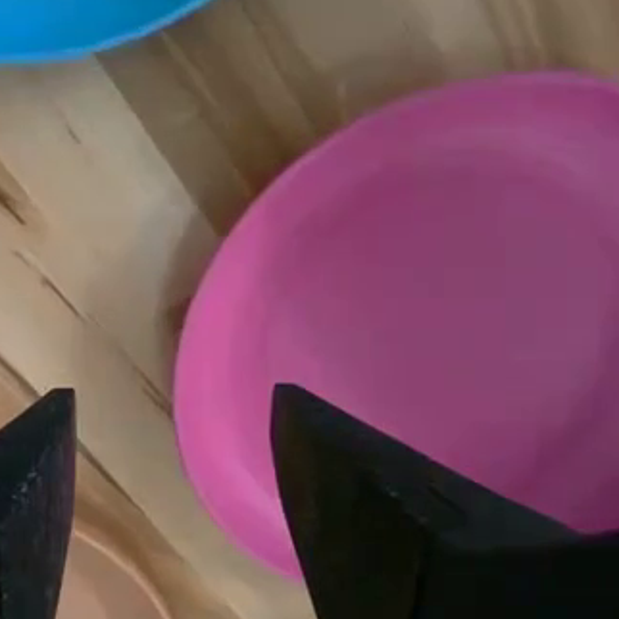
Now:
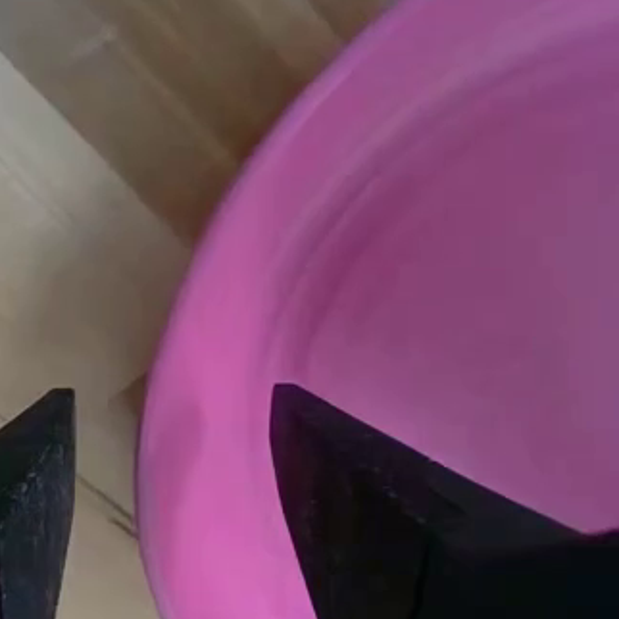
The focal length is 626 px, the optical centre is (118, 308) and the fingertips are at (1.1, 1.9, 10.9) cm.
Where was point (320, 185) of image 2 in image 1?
[294, 209]
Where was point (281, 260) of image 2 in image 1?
[268, 246]
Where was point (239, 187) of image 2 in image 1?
[253, 205]
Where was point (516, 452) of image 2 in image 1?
[392, 381]
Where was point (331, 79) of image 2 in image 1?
[315, 153]
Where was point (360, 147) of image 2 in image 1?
[318, 192]
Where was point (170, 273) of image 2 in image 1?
[204, 247]
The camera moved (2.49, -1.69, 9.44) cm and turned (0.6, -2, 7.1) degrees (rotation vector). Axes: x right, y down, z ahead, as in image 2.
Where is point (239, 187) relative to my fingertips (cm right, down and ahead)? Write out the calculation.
Same point in image 1: (253, 205)
Lens distortion: small
With the camera's turn undone = (253, 205) rotated by (-0.6, 2, -7.1) degrees = (262, 194)
Shift in x = 262 - 239 = 23 px
Pixels from centre = 262 - 118 = 144 px
Depth = (focal length × move right - pixels from centre × move ahead) / shift = (626 × 2.49 - 144 × 9.44) / 23 = (1558.74 - 1359.36) / 23 = 199.38 / 23 = 8.7 cm
Right of the camera = (x - centre x) × depth / focal length = (239 - 118) × 8.7 / 626 = 1.7 cm
Down from the camera = (y - centre y) × depth / focal length = (187 - 308) × 8.7 / 626 = -1.7 cm
Offset = (right, down, depth) - fingertips = (1.7, -1.7, 8.7) - (1.1, 1.9, 10.9) = (0.6, -3.6, -2.2) cm
Is that point where the fingertips would close? no
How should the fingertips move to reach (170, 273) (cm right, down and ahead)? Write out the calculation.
Same point in image 1: (204, 247)
Lens distortion: small
With the camera's turn undone = (204, 247) rotated by (-0.6, 2, -7.1) degrees = (218, 242)
Shift in x = 218 - 170 = 48 px
Pixels from centre = 218 - 118 = 100 px
Depth = (focal length × move right - pixels from centre × move ahead) / shift = (626 × 2.49 - 100 × 9.44) / 48 = (1558.74 - 944) / 48 = 614.74 / 48 = 12.8 cm
Right of the camera = (x - centre x) × depth / focal length = (170 - 118) × 12.8 / 626 = 1.1 cm
Down from the camera = (y - centre y) × depth / focal length = (273 - 308) × 12.8 / 626 = -0.7 cm
Offset = (right, down, depth) - fingertips = (1.1, -0.7, 12.8) - (1.1, 1.9, 10.9) = (0.0, -2.6, 1.9) cm
Is that point where the fingertips would close? no
